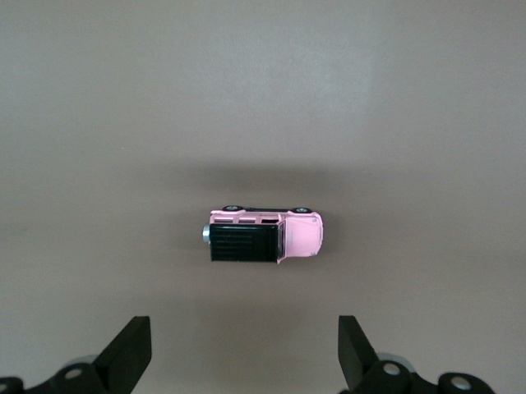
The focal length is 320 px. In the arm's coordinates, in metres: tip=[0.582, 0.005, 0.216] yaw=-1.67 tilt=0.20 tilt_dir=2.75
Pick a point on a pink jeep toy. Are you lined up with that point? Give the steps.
Pink jeep toy: at (240, 234)
Spot straight below the gripper: (265, 213)
Gap right in the image ≈ -0.025 m
Gap up in the image ≈ -0.016 m
Image right, in the arm's axes = (cos(yaw), sin(yaw)) = (cos(-1.67), sin(-1.67)) = (-0.099, -0.995)
Image up, in the arm's axes = (-sin(yaw), cos(yaw)) = (0.995, -0.099)
Move = gap right · image right + gap up · image up = -0.025 · (-0.099, -0.995) + (-0.016) · (0.995, -0.099) = (-0.013, 0.026) m
Target = tip + move = (0.582, 0.005) + (-0.013, 0.026) = (0.569, 0.031) m
Length of the move = √((-0.013)² + 0.026²) = 0.029 m
Lined up (within 0.02 m)? 0.029 ≥ 0.02, so no
